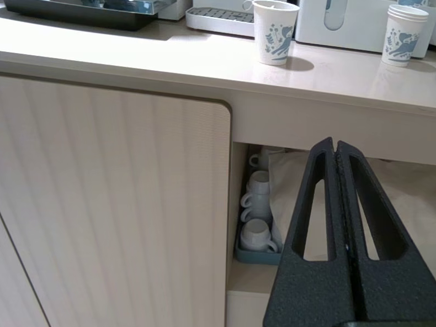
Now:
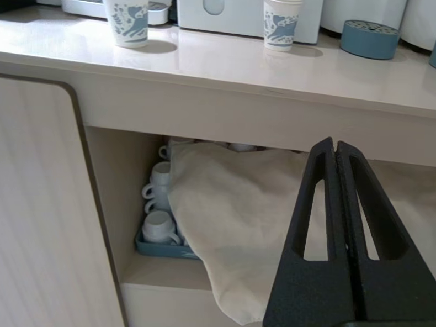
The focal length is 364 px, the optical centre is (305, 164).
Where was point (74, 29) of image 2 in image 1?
[210, 45]
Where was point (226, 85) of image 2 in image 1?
[381, 104]
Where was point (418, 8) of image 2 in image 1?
out of view
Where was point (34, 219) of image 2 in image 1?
[164, 229]
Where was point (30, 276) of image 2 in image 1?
[145, 284]
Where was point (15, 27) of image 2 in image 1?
[160, 45]
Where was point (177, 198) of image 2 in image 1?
[281, 207]
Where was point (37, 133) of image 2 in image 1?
[188, 149]
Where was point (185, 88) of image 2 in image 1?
[341, 106]
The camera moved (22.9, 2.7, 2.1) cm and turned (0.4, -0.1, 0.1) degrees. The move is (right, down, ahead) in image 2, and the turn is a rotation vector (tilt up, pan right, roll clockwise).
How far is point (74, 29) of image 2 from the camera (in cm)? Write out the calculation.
Match in image 1: (210, 45)
Lens distortion: small
Corrected for the turn = (210, 45) rotated by (-0.4, 0.1, -0.1) degrees = (211, 48)
Shift in x = 211 − 74 = 137 px
Pixels from centre = 211 − 305 = -94 px
Depth = (focal length × move right − pixels from centre × move ahead) ÷ shift = (364 × 22.9 − (-94) × 2.1) ÷ 137 = (8335.6 − (-197.4)) ÷ 137 = 8533 ÷ 137 = 62.3 cm
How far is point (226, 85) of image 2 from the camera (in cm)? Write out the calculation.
Match in image 1: (381, 104)
Lens distortion: small
Corrected for the turn = (381, 104) rotated by (-0.4, 0.1, -0.1) degrees = (381, 106)
Shift in x = 381 − 226 = 155 px
Pixels from centre = 381 − 305 = 76 px
Depth = (focal length × move right − pixels from centre × move ahead) ÷ shift = (364 × 22.9 − 76 × 2.1) ÷ 155 = (8335.6 − 159.6) ÷ 155 = 8176 ÷ 155 = 52.7 cm
